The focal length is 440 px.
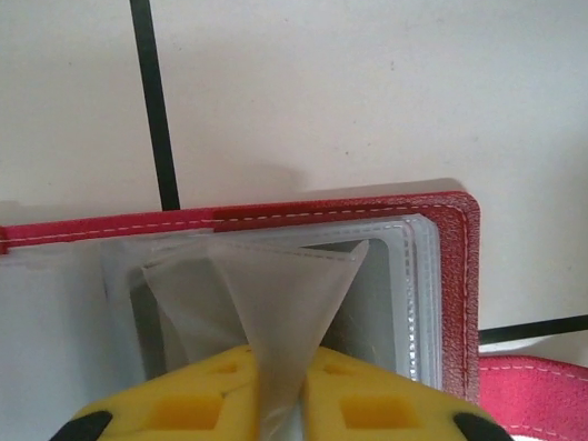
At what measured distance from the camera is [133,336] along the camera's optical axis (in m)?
0.09

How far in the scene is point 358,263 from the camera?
91 mm

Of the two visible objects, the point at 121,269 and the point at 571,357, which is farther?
the point at 571,357

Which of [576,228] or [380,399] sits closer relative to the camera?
[380,399]

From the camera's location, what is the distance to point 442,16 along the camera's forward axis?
0.305 ft

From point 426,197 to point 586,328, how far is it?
0.05 m

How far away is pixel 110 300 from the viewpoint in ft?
0.29

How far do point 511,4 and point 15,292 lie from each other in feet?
0.40

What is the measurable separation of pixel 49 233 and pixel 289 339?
5.5 cm

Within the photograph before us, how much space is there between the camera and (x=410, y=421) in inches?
2.67

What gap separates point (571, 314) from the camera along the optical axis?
110 millimetres

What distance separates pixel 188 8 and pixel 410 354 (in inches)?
3.45

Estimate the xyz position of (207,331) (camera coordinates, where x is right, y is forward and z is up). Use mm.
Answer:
(-17, 88, -22)

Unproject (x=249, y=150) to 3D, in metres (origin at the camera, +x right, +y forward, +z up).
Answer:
(-0.010, 0.094, 0.015)

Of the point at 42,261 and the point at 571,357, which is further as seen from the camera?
the point at 571,357

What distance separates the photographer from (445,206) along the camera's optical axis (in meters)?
0.10

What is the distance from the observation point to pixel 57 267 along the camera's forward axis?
0.09m

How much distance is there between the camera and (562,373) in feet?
0.35

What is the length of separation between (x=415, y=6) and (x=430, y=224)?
4.7 cm

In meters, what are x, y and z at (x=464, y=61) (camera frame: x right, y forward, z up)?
(0.037, 0.095, 0.034)

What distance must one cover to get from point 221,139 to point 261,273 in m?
0.03
